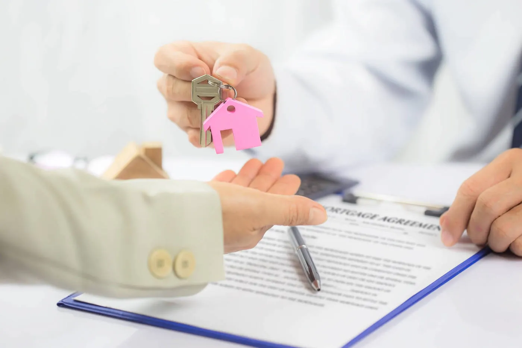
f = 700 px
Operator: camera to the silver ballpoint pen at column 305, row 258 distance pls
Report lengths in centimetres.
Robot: 60.5 centimetres
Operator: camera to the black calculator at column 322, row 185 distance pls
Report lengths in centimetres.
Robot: 81.2 centimetres
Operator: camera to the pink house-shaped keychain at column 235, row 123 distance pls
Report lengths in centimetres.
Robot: 54.9 centimetres
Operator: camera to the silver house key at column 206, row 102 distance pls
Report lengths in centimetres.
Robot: 55.7 centimetres
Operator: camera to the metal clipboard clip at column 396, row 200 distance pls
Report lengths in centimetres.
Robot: 77.0 centimetres
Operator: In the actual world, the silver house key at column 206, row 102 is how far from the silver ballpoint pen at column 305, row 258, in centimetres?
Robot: 16.1 centimetres
